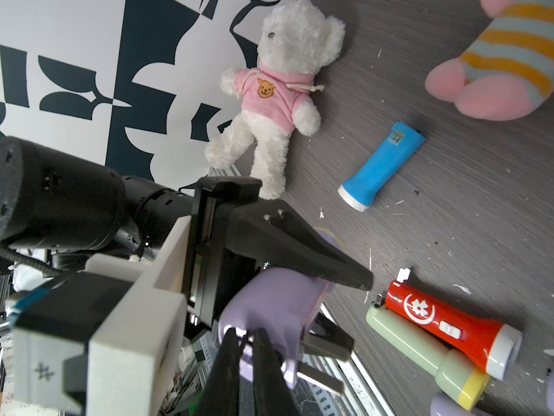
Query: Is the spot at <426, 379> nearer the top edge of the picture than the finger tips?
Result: No.
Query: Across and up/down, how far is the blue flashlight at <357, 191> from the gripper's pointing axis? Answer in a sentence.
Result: The in-plane displacement from the gripper axis to the blue flashlight at <357, 191> amounts to 0.144 meters to the right and 0.053 meters down.
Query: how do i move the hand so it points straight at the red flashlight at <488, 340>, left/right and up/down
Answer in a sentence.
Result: 0.222 meters to the right and 0.125 meters down should do it.
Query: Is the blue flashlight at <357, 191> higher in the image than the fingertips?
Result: Yes.
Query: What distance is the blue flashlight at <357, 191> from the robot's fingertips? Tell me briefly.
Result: Close to 0.290 meters.
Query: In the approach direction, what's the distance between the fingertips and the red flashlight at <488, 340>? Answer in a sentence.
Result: That'd be 0.090 meters.
